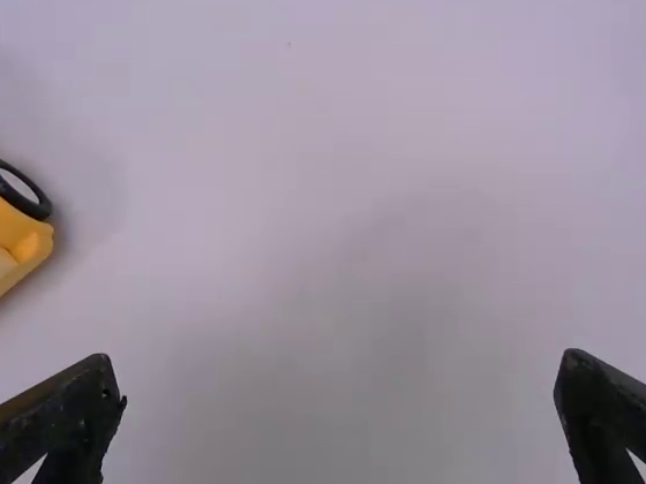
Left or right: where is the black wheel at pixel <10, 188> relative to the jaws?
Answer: The answer is left.
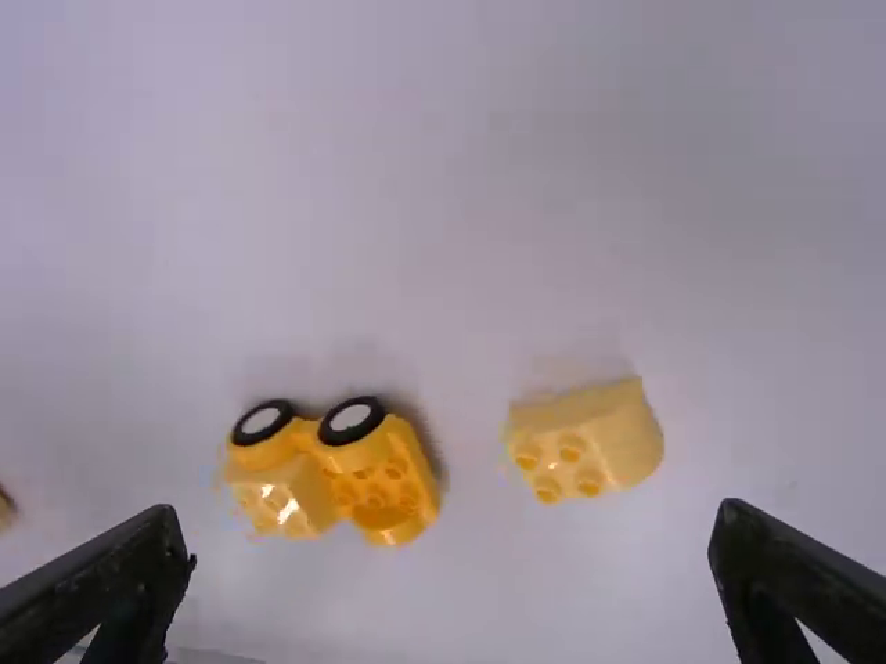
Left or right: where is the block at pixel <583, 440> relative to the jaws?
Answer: The answer is right.
